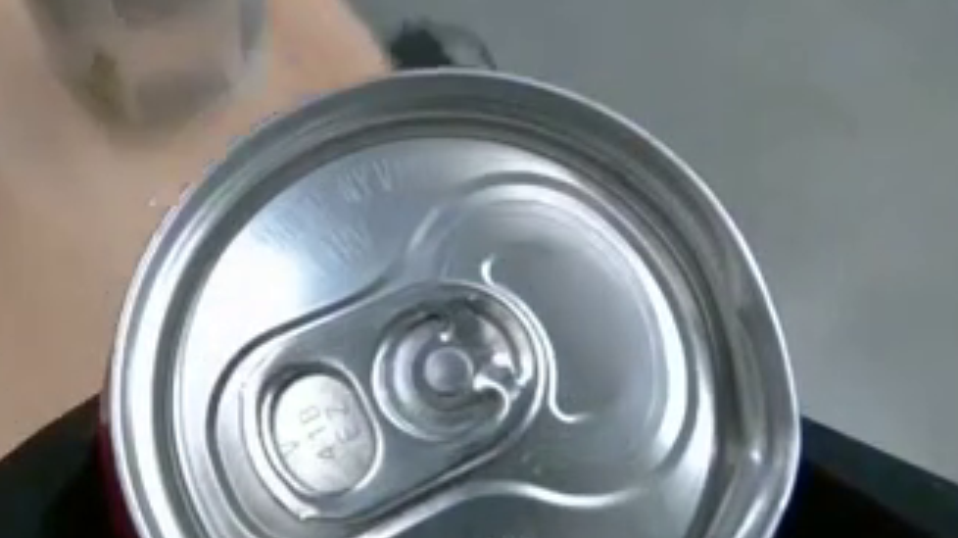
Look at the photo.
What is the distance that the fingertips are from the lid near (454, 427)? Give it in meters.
The fingertips are 0.028 meters from the lid near (454, 427).
